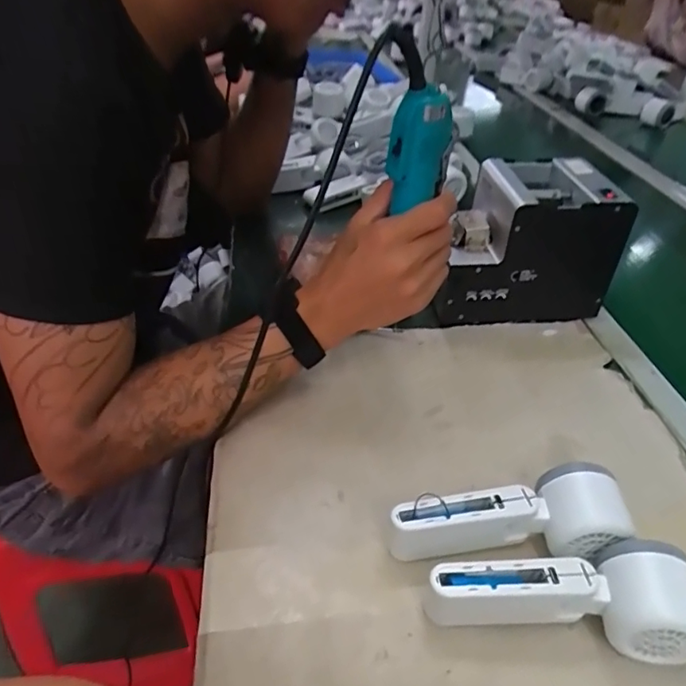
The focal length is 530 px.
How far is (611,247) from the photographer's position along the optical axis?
53.8 centimetres

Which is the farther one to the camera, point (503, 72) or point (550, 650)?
point (503, 72)

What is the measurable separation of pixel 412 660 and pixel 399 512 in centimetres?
8.8

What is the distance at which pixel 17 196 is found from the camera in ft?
1.563

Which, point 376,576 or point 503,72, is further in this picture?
point 503,72

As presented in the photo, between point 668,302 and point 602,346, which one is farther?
point 668,302

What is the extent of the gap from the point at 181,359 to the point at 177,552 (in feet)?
0.870

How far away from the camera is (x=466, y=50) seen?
66.77 inches

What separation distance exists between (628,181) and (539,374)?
60.29 inches

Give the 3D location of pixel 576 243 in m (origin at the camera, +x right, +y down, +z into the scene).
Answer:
(0.231, -0.099, 0.528)

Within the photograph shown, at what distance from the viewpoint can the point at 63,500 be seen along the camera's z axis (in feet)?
1.794

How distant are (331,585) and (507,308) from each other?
34.8 centimetres

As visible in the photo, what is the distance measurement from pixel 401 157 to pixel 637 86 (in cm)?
108.3

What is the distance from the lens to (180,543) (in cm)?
58.4

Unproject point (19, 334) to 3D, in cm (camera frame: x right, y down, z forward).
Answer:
(-22.8, -0.6, 37.7)

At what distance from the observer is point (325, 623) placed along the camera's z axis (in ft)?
1.125

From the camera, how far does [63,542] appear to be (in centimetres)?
57.7

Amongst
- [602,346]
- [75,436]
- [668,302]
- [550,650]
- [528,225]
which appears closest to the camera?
[550,650]

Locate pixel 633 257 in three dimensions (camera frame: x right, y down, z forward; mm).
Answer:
(747, -220, 1378)

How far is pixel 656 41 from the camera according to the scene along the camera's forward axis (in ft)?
5.754

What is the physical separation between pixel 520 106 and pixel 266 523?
1261mm

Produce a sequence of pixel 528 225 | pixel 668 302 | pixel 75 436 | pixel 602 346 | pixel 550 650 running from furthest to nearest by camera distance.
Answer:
pixel 668 302, pixel 602 346, pixel 528 225, pixel 75 436, pixel 550 650

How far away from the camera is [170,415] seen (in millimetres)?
428
